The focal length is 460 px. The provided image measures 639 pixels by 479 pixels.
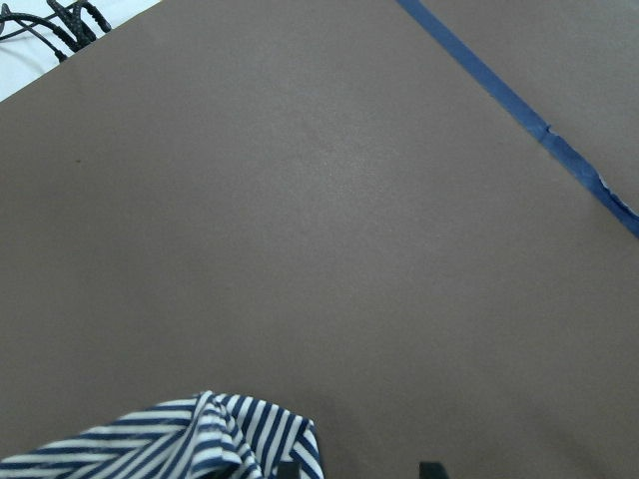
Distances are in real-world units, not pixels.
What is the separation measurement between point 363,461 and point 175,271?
0.131m

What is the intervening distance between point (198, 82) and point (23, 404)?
0.663 ft

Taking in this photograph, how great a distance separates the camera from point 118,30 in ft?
1.018

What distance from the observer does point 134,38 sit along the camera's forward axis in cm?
30.5

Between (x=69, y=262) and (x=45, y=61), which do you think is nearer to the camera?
(x=69, y=262)

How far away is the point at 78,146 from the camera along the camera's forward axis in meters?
0.283

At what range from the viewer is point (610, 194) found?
220 millimetres

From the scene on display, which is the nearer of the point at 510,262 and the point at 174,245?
the point at 510,262

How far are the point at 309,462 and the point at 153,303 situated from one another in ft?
0.366

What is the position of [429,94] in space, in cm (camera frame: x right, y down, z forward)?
(6.0, -7.9, 25.5)

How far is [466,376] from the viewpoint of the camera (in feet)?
0.671

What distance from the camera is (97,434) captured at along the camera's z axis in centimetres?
21.1

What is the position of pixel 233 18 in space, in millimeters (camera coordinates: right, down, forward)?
(-56, -141, 297)

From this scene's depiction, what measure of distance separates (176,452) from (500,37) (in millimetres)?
270

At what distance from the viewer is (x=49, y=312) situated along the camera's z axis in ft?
0.810

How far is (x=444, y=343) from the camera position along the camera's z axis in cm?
21.0

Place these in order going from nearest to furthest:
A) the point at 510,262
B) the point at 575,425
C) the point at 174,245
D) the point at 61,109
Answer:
the point at 575,425 → the point at 510,262 → the point at 174,245 → the point at 61,109

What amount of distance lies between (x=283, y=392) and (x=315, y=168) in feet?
0.384

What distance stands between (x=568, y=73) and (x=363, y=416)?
206 mm

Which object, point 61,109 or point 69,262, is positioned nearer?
point 69,262

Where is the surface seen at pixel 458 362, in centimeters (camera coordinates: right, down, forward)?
(6.2, 5.6, 20.7)

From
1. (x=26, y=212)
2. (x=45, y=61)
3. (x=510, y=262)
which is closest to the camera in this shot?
(x=510, y=262)

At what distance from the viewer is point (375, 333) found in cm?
21.7
